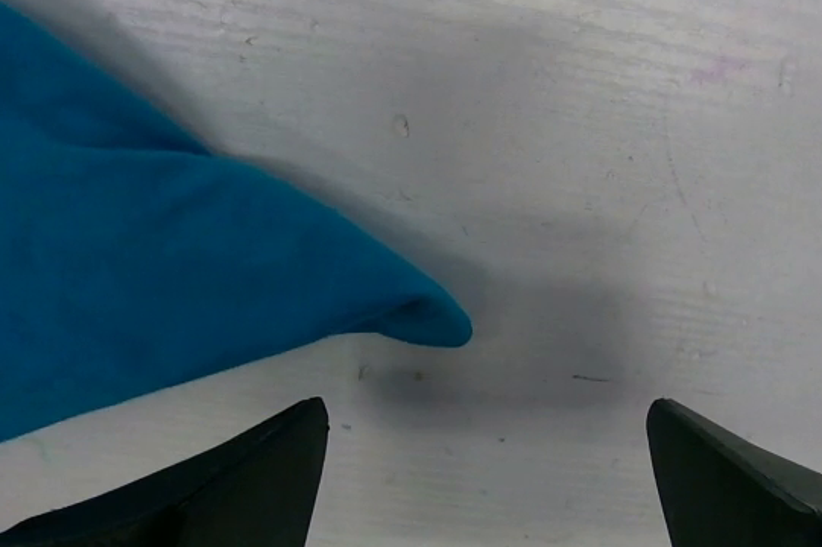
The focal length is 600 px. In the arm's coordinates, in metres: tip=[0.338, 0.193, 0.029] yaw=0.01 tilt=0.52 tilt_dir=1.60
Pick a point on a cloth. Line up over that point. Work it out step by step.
Cloth: at (157, 263)
Spot straight below the gripper: (488, 381)
Offset right in the image: about -0.076 m
Offset up in the image: about 0.038 m
Image right, in the arm's axes = (cos(yaw), sin(yaw)) = (cos(0.01), sin(0.01)) = (1.000, 0.010)
Image up, in the arm's axes = (-sin(yaw), cos(yaw)) = (-0.010, 1.000)
Move = offset right * image right + offset up * image up = -0.076 * (1.000, 0.010) + 0.038 * (-0.010, 1.000) = (-0.076, 0.037) m
Goal = tip + move = (0.338, 0.193) + (-0.076, 0.037) = (0.262, 0.230) m
Distance to move = sqrt((-0.076)^2 + 0.037^2) = 0.085 m
Lined up before moving (within 0.02 m)? 0.085 >= 0.02, so no
